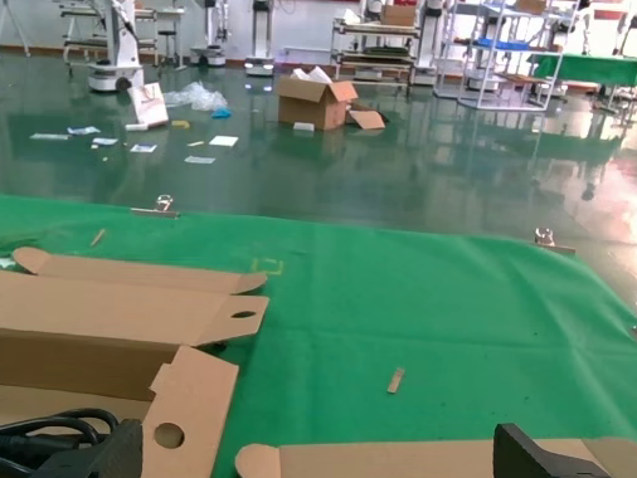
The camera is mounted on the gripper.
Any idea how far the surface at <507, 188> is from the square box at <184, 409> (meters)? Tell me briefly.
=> Best guess: 3.1 m.
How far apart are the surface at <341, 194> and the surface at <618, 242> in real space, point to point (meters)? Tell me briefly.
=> Estimated: 1.4 m.
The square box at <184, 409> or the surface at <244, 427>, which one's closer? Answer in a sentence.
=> The square box at <184, 409> sits closer.
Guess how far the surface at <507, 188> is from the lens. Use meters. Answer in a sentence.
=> The surface at <507, 188> sits about 3.2 m away.
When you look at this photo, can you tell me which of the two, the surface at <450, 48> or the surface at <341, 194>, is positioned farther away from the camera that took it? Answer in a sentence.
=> It's the surface at <450, 48>.
